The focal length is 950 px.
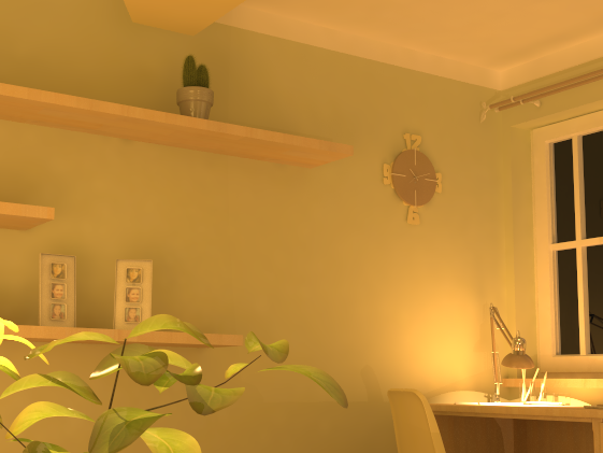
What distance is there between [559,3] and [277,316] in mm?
1776

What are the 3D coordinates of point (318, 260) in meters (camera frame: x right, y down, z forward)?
(0.07, 0.15, 4.16)

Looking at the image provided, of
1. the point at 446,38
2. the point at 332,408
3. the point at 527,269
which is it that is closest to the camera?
the point at 332,408

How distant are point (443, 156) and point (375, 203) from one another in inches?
20.0

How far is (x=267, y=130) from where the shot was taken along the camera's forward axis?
12.2ft

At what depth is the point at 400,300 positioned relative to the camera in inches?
173

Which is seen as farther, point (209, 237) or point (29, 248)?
point (209, 237)

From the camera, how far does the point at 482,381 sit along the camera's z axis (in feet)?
15.2

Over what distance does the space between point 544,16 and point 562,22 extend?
12cm

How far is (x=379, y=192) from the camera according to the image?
4.42 m

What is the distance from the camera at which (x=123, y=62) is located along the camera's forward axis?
3739mm

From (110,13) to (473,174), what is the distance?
6.56ft

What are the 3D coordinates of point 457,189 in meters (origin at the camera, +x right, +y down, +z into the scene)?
(0.76, -0.18, 4.70)

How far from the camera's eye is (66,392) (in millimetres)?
3427

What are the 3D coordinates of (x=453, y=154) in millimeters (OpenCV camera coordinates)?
(738, -351, 4715)

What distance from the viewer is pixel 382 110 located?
14.7ft

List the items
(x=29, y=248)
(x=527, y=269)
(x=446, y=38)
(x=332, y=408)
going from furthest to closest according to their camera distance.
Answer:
1. (x=527, y=269)
2. (x=446, y=38)
3. (x=332, y=408)
4. (x=29, y=248)

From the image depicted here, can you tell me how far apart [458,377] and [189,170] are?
1.67 m

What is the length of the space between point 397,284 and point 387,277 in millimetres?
64

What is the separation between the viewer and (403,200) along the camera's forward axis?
447cm

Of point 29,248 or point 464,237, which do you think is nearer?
point 29,248

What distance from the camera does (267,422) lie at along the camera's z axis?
3903 mm

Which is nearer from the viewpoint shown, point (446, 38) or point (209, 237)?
point (209, 237)
